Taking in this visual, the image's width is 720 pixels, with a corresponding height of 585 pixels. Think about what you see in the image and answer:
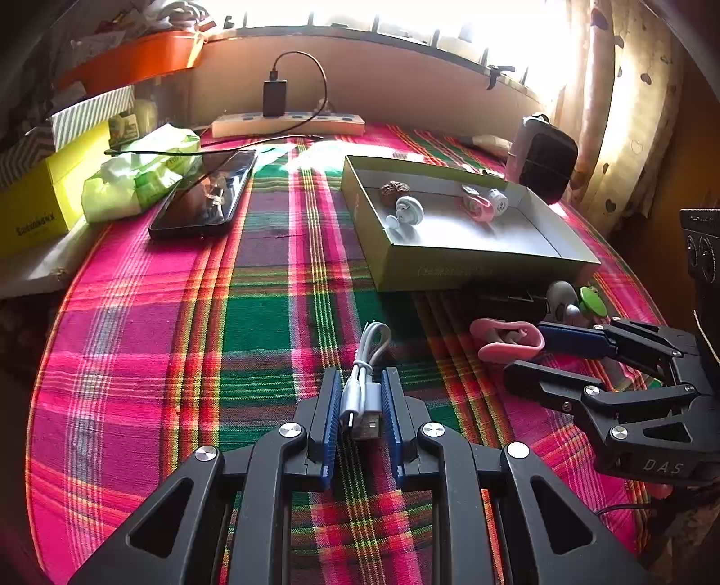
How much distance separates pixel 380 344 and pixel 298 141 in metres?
0.35

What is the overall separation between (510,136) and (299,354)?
796 mm

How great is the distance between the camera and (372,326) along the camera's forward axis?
14.3 cm

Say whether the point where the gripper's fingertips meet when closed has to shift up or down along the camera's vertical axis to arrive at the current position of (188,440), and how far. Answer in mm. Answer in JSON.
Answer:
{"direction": "down", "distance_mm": 25}

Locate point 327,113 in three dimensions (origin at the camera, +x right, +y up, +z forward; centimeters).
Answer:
(-5.5, 33.1, 39.3)

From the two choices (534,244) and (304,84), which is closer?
(534,244)

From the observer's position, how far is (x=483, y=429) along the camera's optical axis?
0.401 ft

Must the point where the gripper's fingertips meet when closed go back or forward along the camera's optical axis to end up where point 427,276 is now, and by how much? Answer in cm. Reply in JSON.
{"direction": "forward", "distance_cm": 3.3}

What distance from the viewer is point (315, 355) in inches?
5.42

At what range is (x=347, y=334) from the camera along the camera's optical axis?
0.15 meters

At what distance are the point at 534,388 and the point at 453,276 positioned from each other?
86mm

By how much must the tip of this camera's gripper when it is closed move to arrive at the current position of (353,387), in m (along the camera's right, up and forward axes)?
(-0.003, 0.001, -0.018)

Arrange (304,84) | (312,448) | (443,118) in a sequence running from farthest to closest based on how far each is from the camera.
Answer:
(443,118) → (304,84) → (312,448)

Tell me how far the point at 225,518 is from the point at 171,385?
0.08m

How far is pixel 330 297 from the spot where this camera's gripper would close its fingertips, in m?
0.06

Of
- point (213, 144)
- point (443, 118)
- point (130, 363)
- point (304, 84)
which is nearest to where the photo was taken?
point (130, 363)

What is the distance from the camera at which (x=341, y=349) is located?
0.14m

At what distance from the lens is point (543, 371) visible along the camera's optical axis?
0.11m

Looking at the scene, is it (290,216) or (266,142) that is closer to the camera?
(290,216)

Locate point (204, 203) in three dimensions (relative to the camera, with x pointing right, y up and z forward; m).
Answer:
(-0.130, 0.086, 0.195)

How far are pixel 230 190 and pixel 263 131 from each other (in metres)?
0.24

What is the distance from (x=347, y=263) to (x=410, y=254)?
0.05m

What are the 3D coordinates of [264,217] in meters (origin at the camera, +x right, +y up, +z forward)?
(-0.077, 0.072, 0.208)

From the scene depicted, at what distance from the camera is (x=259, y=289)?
15.9 centimetres

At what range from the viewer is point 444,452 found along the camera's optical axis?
0.07 metres

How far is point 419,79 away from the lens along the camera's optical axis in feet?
1.51

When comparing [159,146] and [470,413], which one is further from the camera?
[159,146]
